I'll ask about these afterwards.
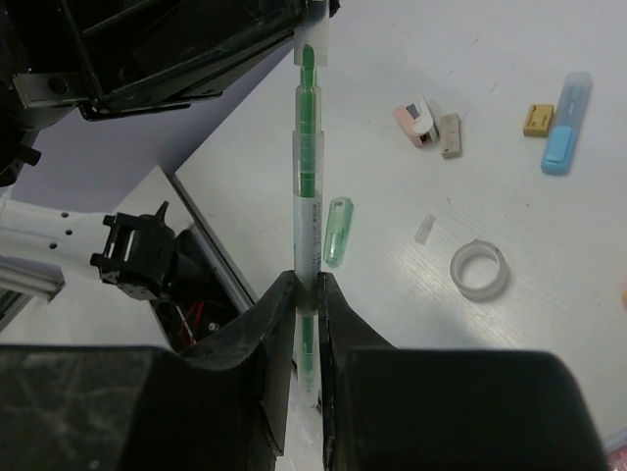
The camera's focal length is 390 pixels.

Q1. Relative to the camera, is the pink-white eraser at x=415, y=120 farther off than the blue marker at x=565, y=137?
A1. yes

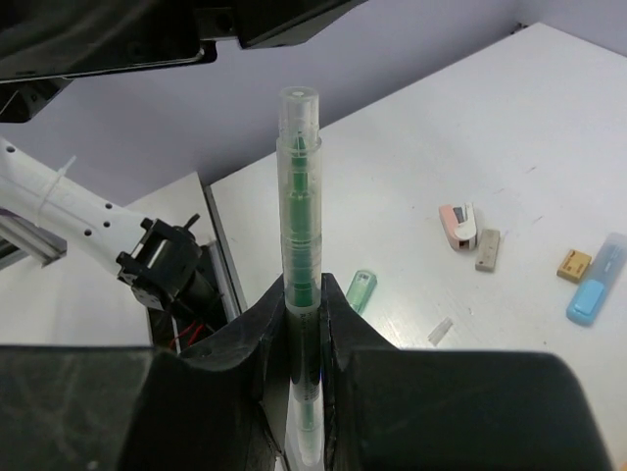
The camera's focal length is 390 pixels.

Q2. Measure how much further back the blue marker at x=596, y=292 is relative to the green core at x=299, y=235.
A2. 29.0 centimetres

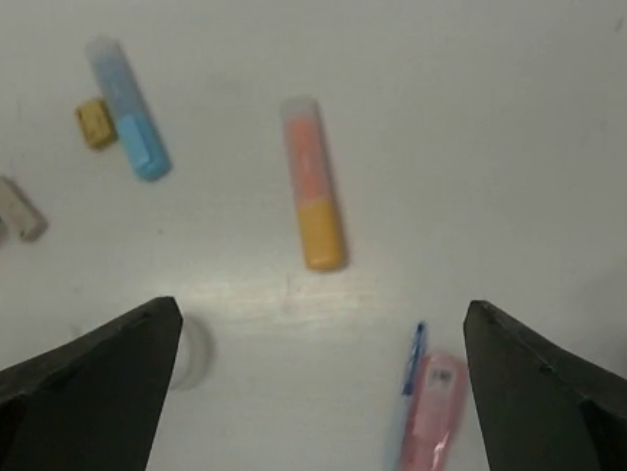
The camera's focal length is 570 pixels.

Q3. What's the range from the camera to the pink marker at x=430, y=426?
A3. 32.8 centimetres

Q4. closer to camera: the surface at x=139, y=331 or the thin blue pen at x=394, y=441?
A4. the surface at x=139, y=331

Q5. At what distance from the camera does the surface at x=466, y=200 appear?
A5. 35.3 centimetres

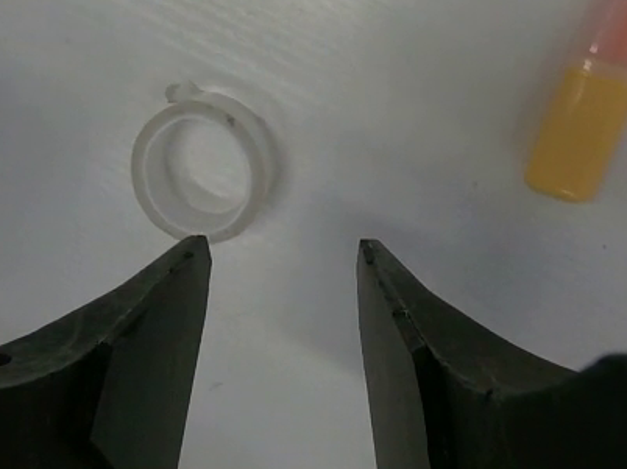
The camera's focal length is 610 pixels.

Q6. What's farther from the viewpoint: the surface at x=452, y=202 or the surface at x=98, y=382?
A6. the surface at x=452, y=202

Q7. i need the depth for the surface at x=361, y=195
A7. 22.5 centimetres

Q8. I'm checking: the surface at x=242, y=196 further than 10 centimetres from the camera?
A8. yes

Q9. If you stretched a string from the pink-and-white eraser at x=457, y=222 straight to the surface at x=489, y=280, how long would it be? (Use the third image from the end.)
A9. 8.0 centimetres

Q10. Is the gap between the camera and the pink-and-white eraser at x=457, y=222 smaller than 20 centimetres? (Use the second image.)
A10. no

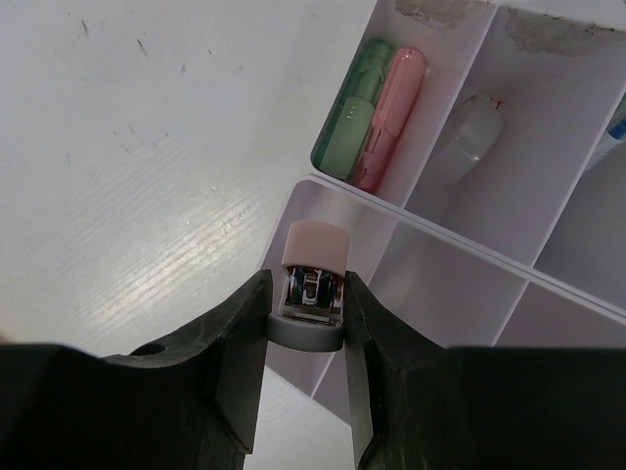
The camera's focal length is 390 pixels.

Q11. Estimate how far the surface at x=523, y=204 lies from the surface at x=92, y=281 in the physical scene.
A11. 26.4 centimetres

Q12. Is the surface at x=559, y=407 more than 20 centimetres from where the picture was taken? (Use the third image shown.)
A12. no

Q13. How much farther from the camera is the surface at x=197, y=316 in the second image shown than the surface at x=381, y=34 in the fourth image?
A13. 29.5 centimetres

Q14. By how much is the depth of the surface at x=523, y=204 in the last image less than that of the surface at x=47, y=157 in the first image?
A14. 44.9 centimetres

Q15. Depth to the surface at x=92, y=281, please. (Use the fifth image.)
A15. 25.9 centimetres

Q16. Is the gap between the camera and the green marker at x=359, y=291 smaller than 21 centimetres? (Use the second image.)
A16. no

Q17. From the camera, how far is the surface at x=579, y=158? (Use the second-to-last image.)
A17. 19.5 centimetres

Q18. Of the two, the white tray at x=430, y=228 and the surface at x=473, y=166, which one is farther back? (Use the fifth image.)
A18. the surface at x=473, y=166

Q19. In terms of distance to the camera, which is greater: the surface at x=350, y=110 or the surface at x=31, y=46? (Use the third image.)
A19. the surface at x=31, y=46

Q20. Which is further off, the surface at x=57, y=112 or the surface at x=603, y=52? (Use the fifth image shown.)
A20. the surface at x=57, y=112

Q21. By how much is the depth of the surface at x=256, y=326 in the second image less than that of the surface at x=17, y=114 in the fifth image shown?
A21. 15.2 centimetres

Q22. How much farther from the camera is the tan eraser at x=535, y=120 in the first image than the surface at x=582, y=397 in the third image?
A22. 31.4 centimetres

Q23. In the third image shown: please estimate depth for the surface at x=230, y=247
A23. 39.0 centimetres

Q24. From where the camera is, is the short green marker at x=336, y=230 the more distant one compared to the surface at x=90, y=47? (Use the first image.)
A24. yes

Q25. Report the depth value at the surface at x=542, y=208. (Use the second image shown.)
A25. 47.9 centimetres

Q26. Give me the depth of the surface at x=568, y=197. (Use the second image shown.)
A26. 47.9 centimetres

